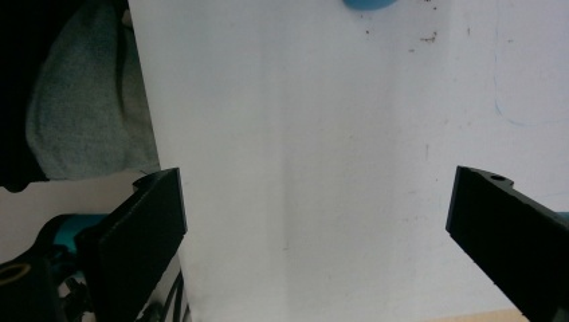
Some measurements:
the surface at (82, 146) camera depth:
33.3 cm
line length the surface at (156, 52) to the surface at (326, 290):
26.2 cm
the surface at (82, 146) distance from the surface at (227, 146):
20.1 cm
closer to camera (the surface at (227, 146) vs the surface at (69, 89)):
the surface at (227, 146)
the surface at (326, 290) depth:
28.2 cm
